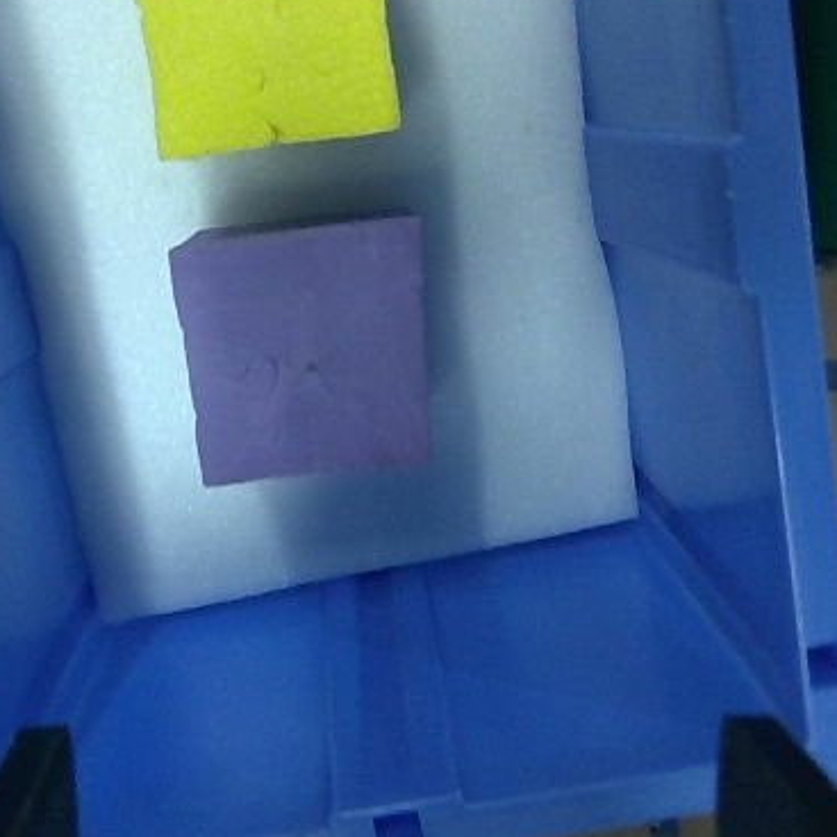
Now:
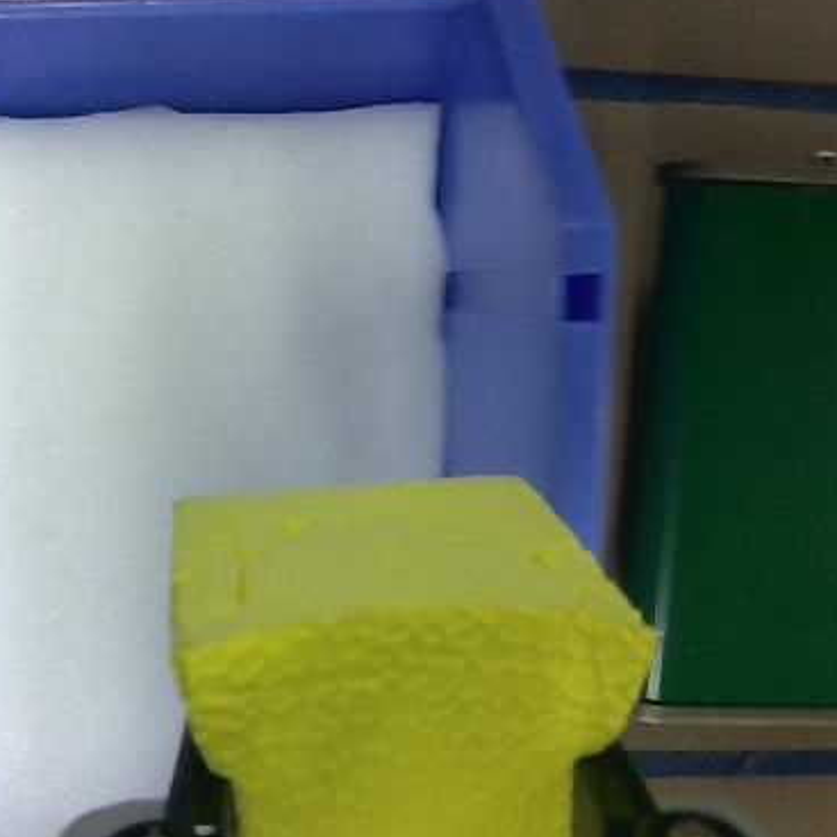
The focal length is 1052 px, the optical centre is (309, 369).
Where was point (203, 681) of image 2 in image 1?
moved
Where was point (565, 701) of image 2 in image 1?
moved
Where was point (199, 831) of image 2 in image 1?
on the gripper
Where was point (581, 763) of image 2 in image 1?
on the gripper
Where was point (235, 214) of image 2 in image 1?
out of view
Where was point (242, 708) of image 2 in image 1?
moved
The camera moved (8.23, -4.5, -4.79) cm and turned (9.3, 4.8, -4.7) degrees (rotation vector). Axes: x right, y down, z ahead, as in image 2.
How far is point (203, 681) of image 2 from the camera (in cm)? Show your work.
In image 1: it moved, so can't triangulate
Depth: about 13.1 cm
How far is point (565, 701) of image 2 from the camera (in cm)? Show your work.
In image 1: it moved, so can't triangulate
Depth: about 13.5 cm
